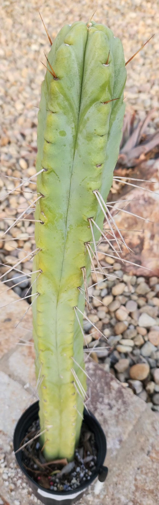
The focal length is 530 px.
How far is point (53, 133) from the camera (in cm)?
52.1
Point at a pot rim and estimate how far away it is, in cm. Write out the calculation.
Position in the image: (93, 429)
Opposite edges: (14, 431), (102, 467)
Apparent span = sqrt((102 - 14)**2 + (467 - 431)**2) = 95 px
True span ~ 14.5 cm
Depth = focal length * true span / apparent span = 530 * 14.5 / 95 = 80.9 cm
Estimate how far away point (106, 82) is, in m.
0.51
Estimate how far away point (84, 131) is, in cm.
52.4
